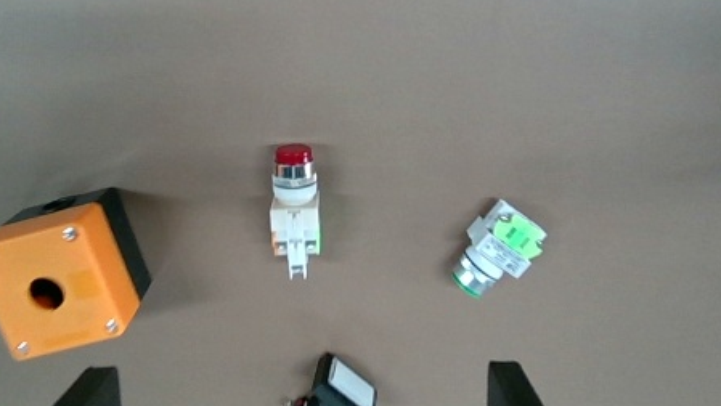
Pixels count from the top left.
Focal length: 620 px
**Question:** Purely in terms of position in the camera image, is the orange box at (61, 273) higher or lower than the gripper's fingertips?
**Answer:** higher

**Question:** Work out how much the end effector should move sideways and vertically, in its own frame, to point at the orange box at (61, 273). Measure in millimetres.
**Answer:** left: 158; down: 32

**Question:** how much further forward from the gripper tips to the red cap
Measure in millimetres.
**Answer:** 226

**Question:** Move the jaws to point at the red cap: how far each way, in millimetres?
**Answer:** left: 26; up: 36

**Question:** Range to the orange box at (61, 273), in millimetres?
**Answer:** 365

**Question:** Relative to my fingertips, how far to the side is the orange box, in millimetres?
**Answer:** left: 158

